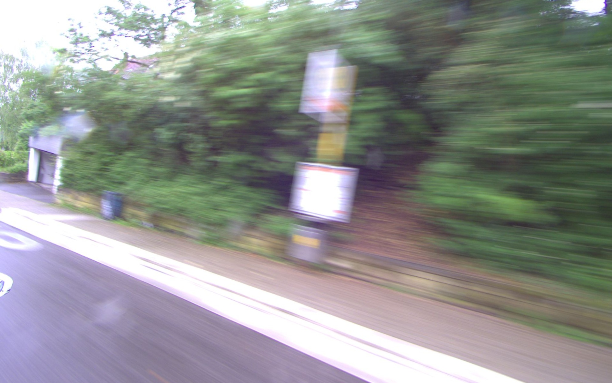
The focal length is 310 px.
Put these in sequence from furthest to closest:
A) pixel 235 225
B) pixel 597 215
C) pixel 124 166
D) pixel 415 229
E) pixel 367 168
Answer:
1. pixel 124 166
2. pixel 367 168
3. pixel 235 225
4. pixel 415 229
5. pixel 597 215

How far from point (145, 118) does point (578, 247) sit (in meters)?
9.76

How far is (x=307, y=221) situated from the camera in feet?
18.5

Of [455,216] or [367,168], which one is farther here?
[367,168]

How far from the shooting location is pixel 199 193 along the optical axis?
7974mm

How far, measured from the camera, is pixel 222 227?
6836mm

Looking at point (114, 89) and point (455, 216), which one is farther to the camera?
point (114, 89)

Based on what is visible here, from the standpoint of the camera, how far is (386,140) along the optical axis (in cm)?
751

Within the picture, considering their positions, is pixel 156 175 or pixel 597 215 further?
pixel 156 175

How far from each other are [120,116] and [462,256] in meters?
10.3

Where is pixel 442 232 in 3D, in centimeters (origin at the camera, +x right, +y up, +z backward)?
(241, -57, -562)

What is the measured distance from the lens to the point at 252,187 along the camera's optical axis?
24.8 ft

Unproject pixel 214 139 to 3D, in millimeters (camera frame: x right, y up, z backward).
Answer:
(-2431, 1532, -8275)

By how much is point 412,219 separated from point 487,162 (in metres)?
1.85

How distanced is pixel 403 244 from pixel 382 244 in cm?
37

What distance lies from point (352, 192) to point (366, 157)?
874 millimetres

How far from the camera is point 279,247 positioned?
623cm

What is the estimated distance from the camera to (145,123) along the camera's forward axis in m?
9.40

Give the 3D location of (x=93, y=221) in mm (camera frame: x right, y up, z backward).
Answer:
(-5642, -543, -8287)

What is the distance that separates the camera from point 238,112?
6.17m

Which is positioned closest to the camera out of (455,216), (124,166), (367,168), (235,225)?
(455,216)

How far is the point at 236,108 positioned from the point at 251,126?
929mm

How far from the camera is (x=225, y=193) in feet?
25.2
